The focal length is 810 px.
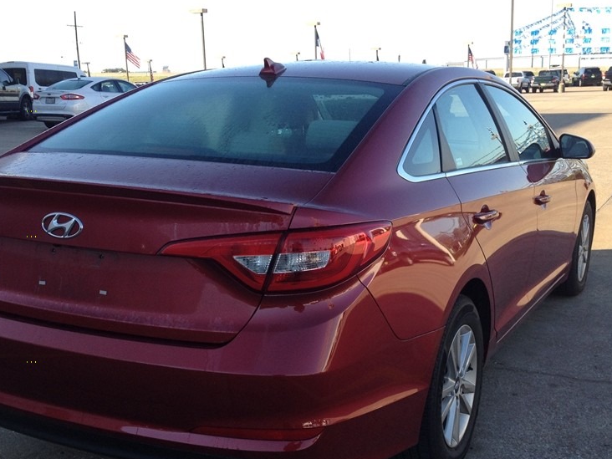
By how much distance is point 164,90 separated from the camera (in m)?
3.67

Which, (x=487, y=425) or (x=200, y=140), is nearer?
(x=200, y=140)

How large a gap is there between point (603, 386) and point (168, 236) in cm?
269

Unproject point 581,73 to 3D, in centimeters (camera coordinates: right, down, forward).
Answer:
(2167, -1228, 6475)

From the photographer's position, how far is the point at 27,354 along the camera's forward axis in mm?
2540

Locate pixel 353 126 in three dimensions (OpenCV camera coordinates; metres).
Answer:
(0.17, -0.38, 2.99)

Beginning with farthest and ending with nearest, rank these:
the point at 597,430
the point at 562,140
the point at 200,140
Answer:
the point at 562,140, the point at 597,430, the point at 200,140

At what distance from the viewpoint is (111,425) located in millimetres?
2463

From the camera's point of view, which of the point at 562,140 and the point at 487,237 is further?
the point at 562,140

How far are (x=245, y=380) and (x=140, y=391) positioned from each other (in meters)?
0.34

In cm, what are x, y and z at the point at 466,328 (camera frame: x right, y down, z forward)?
(65, 40, 325)

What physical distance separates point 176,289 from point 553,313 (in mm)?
3619

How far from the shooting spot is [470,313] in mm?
3223

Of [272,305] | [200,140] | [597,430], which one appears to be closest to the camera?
[272,305]

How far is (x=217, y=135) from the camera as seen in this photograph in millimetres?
3033

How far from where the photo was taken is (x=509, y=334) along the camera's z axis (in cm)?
397

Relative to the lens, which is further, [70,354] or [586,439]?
[586,439]

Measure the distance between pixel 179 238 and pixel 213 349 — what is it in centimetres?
34

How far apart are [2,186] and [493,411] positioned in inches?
96.0

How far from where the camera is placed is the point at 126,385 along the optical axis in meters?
2.41

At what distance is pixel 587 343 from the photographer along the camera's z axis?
4761 millimetres

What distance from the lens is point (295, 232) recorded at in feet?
7.66

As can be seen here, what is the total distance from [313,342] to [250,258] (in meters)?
0.30
